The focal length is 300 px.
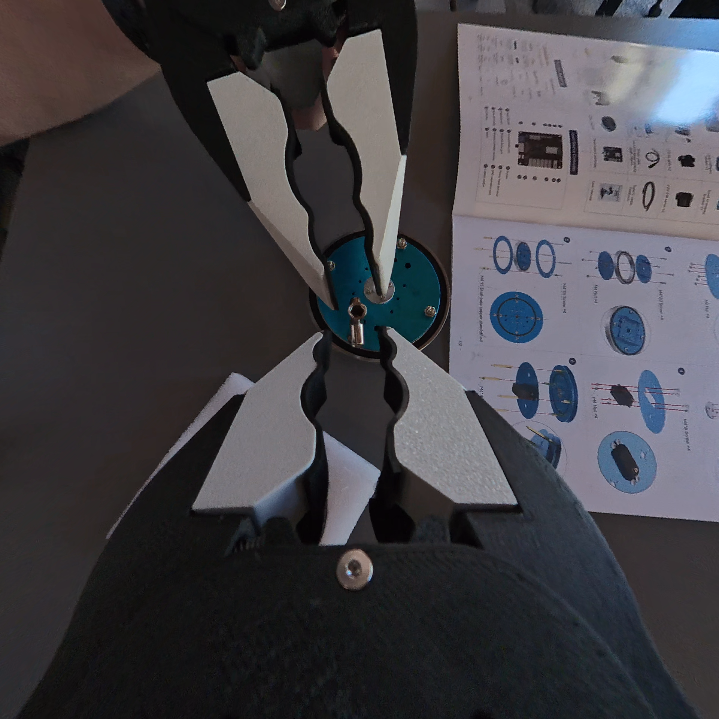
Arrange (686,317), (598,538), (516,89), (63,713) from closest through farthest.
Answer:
(63,713) < (598,538) < (686,317) < (516,89)

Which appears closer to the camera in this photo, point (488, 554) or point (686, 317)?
point (488, 554)

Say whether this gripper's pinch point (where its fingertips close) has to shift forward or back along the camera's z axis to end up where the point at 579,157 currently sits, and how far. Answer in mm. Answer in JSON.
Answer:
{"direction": "forward", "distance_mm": 84}

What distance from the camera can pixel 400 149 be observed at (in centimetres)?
12.9

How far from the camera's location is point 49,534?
183 millimetres

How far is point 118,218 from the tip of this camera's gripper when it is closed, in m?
0.216

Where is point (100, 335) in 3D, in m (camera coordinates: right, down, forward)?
(-0.179, -0.016, 0.209)

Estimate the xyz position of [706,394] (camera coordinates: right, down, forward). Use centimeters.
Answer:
(24.8, 2.5, 21.6)

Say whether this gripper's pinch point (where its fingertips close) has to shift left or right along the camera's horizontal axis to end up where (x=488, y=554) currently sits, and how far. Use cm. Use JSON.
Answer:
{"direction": "right", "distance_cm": 2.4}

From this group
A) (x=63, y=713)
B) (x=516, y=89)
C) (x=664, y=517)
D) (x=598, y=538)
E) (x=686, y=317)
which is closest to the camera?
(x=63, y=713)

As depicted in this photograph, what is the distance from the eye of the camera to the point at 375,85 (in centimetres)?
11.9

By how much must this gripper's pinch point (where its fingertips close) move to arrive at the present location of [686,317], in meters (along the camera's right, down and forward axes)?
(0.247, -0.018, 0.073)

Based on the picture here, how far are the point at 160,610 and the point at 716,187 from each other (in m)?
0.401

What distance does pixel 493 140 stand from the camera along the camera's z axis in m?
0.238

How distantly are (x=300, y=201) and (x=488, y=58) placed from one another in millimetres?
274

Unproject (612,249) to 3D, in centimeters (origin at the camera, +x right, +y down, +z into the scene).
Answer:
(19.7, -8.6, 23.5)

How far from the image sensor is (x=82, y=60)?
209mm

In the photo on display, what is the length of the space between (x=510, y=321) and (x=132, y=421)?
0.271 metres

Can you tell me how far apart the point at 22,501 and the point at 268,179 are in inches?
9.55

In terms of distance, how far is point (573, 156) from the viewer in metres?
0.237

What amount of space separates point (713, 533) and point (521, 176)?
0.279 metres

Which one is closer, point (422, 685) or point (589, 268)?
point (422, 685)

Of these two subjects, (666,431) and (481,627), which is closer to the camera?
(481,627)

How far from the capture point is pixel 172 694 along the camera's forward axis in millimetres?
38

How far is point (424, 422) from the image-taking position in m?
0.084

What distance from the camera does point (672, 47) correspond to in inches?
11.17

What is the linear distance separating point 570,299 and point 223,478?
0.257 meters
